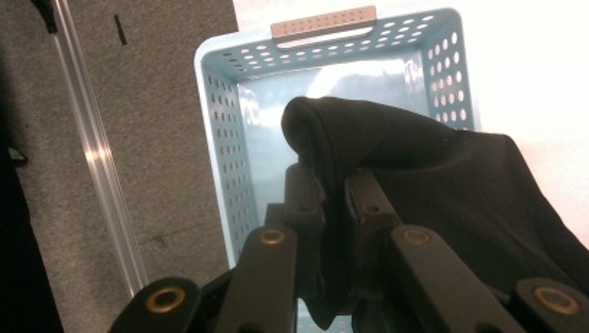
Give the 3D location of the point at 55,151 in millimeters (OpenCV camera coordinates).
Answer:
(-779, -50, 1020)

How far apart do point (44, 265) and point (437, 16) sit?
49.03 inches

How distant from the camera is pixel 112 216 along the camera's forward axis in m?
1.021

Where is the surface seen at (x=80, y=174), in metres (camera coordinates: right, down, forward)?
(-0.700, 0.026, 1.021)

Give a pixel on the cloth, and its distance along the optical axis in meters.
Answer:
(436, 183), 0.150 meters

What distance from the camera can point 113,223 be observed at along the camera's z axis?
1022 millimetres

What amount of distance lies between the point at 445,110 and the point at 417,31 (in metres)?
0.072

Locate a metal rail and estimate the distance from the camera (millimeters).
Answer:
(97,146), 1005 millimeters

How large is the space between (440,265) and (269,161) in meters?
0.278

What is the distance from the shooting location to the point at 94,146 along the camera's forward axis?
100.6cm

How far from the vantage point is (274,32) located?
0.241 meters

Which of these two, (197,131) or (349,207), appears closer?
(349,207)

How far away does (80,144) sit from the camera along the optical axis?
1.011 metres

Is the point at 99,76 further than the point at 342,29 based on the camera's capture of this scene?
Yes

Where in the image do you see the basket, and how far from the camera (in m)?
(220, 139), 0.266 m

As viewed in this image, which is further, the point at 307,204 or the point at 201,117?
the point at 201,117

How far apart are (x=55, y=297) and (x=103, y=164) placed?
0.510 m

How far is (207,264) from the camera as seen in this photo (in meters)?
1.035

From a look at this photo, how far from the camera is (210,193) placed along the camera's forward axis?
100.9 centimetres

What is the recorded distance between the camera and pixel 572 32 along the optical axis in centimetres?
29.7
